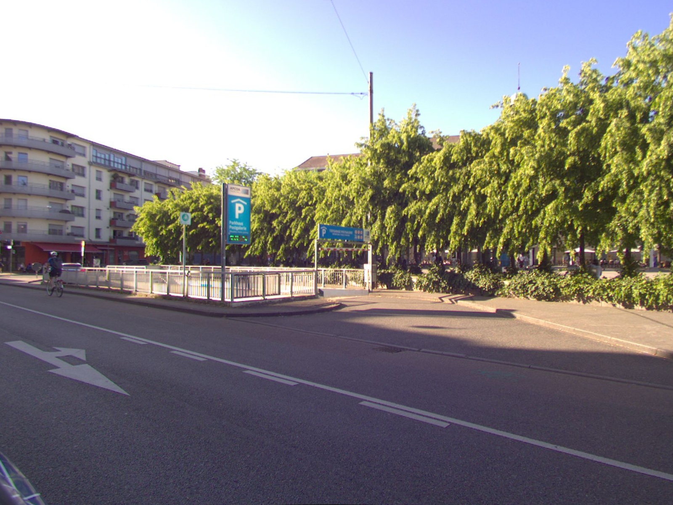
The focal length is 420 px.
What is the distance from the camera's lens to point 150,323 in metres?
10.5

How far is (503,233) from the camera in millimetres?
15465

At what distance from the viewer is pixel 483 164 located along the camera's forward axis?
15762mm

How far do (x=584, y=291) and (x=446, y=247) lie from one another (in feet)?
19.3

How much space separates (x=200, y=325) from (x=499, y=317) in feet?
26.0

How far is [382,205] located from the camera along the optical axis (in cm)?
1973

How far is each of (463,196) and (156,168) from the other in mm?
69256

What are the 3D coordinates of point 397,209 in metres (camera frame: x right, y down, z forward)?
(2.79, -1.89, 19.12)

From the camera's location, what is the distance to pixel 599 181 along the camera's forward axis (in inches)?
487

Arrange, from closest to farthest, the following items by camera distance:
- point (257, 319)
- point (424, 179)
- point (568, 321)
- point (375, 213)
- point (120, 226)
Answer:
1. point (568, 321)
2. point (257, 319)
3. point (424, 179)
4. point (375, 213)
5. point (120, 226)

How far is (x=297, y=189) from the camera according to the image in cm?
2759

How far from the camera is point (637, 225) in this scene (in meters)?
11.3

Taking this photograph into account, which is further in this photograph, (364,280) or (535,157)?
(364,280)

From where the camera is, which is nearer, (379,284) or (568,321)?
(568,321)

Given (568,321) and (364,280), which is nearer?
(568,321)

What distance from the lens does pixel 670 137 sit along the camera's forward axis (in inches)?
397

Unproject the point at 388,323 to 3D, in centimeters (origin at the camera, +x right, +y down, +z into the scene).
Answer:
(134, 177, 1074)

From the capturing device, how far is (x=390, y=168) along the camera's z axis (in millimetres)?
19789

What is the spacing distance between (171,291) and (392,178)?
10.7m

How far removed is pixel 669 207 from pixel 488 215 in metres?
5.29

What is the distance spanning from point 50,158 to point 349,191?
51.8 metres

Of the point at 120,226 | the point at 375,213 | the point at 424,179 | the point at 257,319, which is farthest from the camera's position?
the point at 120,226

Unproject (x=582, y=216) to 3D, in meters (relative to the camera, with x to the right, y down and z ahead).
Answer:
(7.44, -1.04, 12.80)
